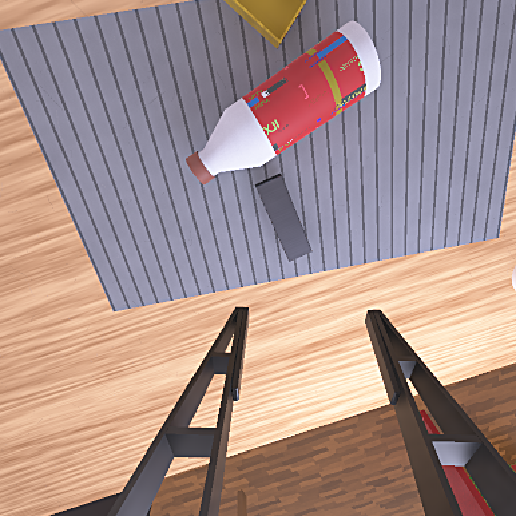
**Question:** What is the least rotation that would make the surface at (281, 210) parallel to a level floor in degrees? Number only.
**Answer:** 0

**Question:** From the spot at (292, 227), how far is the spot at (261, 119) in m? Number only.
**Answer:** 0.126

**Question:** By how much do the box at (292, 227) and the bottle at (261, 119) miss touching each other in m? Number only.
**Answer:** 0.022

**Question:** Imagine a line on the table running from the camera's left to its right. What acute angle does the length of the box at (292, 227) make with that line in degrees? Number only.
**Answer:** 66

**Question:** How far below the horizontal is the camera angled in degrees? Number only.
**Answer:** 67

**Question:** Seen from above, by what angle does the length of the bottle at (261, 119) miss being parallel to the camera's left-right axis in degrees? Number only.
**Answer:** 33

